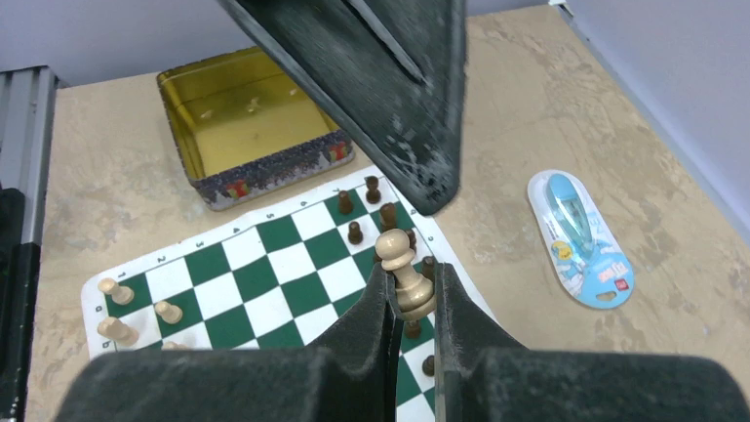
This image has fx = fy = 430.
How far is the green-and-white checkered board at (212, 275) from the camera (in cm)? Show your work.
Actual size ~ 34.9 cm
Edges: (82, 297), (444, 238)
Size in the image = sqrt((444 - 82)**2 + (297 - 238)**2) = 367 px
Distance = focal length * actual size / size in the image = 430 * 34.9 / 367 = 40.9 cm
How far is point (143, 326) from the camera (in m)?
0.380
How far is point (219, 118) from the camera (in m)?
0.506
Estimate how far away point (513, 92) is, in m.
0.561
